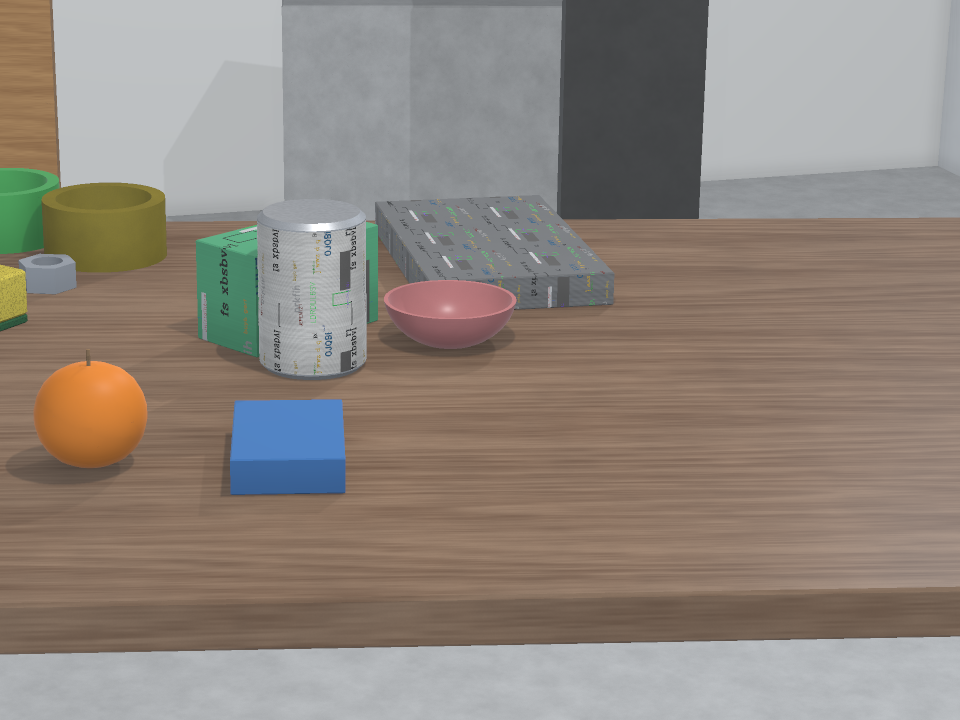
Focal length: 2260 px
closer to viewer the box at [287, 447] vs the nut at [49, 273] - The box.
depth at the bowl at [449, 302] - 166 centimetres.
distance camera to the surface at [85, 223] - 176 centimetres.
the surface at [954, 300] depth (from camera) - 174 centimetres.
